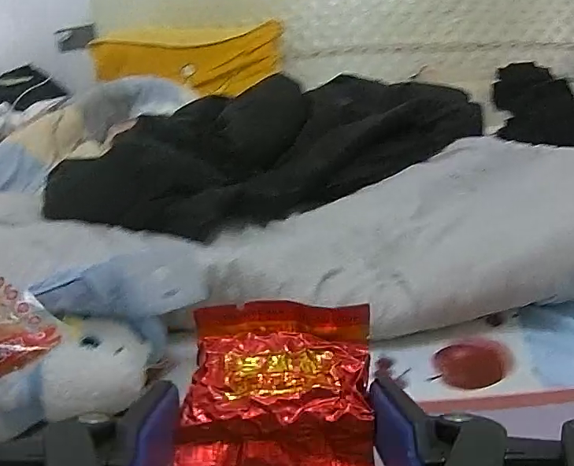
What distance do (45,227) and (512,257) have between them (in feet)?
2.335

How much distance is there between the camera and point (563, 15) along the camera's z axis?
1.796 metres

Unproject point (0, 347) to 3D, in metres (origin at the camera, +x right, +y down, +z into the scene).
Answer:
(-0.102, 0.040, 0.187)

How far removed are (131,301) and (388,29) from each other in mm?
1573

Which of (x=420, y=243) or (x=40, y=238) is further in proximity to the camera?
(x=40, y=238)

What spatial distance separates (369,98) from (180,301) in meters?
0.622

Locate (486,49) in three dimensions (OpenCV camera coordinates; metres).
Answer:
(0.687, -0.637, 1.868)

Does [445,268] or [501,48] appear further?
[501,48]

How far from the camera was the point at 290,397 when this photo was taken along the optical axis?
5.45 inches

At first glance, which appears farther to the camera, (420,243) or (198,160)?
(198,160)

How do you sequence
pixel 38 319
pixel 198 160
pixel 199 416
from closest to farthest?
pixel 199 416
pixel 38 319
pixel 198 160

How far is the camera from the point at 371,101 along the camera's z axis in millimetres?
1088

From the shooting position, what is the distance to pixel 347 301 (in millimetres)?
695

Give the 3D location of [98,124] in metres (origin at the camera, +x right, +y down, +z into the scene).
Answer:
(-0.514, -0.299, 1.522)

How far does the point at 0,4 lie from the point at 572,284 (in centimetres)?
229.1

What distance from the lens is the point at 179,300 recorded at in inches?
25.93

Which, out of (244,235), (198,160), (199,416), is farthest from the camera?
(198,160)

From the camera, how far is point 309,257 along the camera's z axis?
75.6 cm

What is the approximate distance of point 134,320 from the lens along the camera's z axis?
64.2 centimetres

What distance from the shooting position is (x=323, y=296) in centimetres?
70.3

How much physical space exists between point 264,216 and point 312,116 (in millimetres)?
261

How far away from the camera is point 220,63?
184.4 centimetres

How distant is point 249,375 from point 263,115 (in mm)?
884
